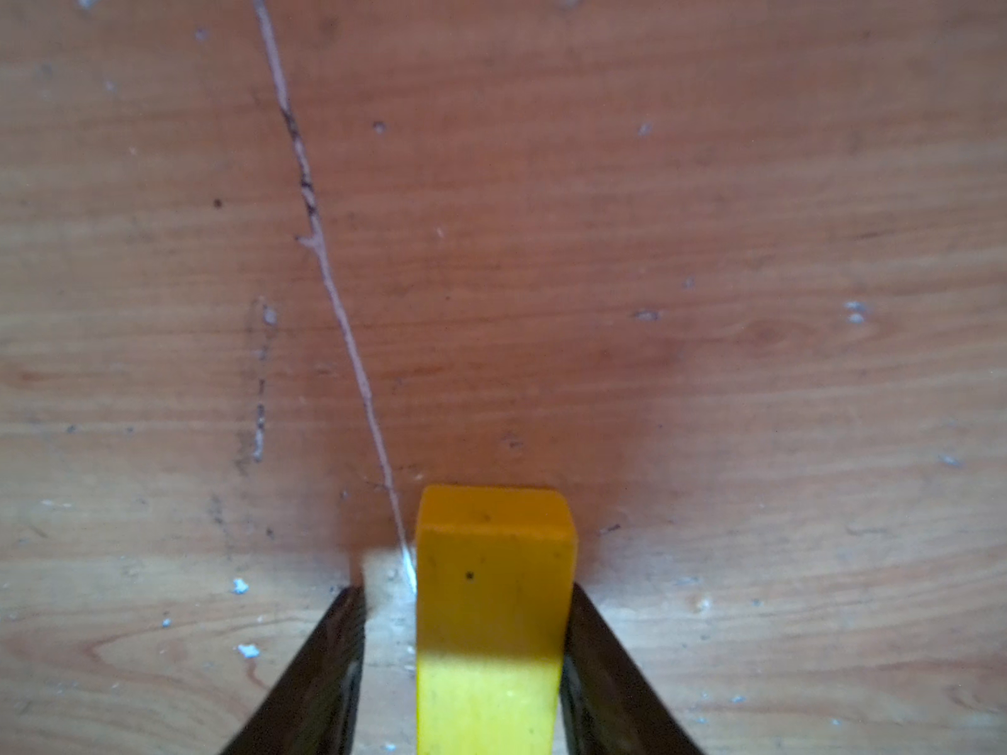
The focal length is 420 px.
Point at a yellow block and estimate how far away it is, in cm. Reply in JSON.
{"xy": [493, 536], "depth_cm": 7.5}
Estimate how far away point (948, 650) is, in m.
0.094
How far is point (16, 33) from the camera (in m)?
0.068
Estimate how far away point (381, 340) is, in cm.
8.0
